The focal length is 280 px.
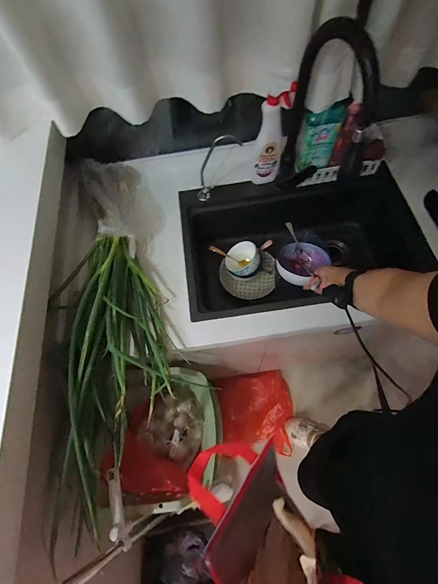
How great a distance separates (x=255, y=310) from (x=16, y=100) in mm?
758

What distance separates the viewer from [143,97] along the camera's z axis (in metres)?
0.69

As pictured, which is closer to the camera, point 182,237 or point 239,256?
point 182,237

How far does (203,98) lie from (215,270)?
0.47 metres

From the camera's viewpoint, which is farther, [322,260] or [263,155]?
[322,260]

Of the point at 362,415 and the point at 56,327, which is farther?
the point at 362,415

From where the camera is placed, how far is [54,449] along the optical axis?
0.60m

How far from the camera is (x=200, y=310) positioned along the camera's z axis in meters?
0.75

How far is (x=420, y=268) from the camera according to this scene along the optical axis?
3.346 ft

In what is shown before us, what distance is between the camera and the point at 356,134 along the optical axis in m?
0.56

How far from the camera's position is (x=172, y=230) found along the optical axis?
2.817 feet

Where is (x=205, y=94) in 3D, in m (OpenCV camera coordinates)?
(-0.036, -0.502, 0.717)

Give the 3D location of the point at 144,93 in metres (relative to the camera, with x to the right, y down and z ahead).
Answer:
(-0.183, -0.484, 0.687)

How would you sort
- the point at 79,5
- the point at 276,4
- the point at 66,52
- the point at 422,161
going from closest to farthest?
the point at 79,5
the point at 66,52
the point at 276,4
the point at 422,161

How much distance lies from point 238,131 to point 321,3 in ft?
1.30

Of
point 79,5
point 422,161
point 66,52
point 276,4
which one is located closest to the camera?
point 79,5

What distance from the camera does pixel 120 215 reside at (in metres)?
0.80

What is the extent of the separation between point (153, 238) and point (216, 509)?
0.67 metres

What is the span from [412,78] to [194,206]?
73.2 centimetres

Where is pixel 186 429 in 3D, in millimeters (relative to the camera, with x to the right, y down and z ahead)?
(-105, 440, 869)

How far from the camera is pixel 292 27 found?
0.69 meters

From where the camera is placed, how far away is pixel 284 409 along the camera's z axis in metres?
1.33

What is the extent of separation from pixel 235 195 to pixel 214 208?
8.4 centimetres
